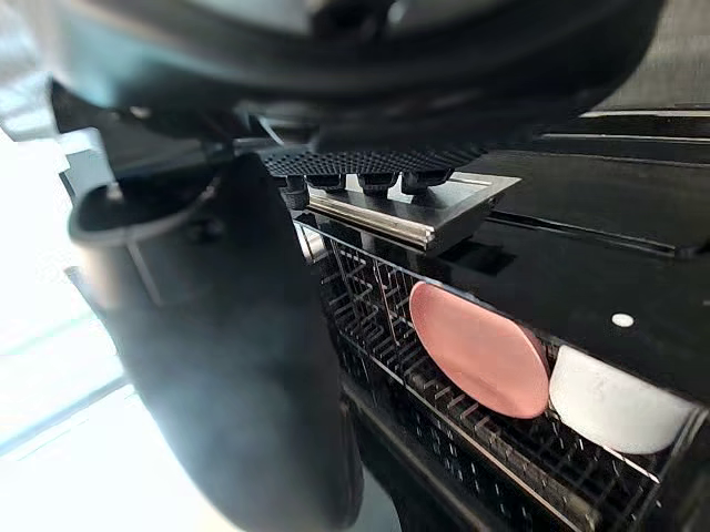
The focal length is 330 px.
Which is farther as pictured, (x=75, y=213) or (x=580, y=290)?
(x=580, y=290)

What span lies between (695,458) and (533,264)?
0.565ft

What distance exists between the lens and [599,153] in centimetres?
19.7

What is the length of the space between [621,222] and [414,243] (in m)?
0.08

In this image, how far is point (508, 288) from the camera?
0.336 feet

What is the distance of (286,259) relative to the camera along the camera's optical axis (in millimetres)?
60

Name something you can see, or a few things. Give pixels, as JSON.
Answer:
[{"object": "plate", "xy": [479, 348]}, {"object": "cup", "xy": [618, 402]}]

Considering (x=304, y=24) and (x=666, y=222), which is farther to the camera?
(x=666, y=222)

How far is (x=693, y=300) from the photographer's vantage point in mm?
91

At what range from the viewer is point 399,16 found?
40 mm

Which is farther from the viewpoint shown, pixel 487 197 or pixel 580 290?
pixel 487 197

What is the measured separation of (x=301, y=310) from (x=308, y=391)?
0.02 metres

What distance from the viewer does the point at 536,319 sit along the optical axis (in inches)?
3.61

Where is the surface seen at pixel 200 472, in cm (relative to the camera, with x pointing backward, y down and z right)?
(-6.0, 3.6, -2.8)

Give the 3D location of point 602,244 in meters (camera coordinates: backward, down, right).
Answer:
(-0.114, -0.009, 0.083)

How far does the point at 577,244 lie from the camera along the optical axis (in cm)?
11.6

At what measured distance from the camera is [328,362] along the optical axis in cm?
6.9
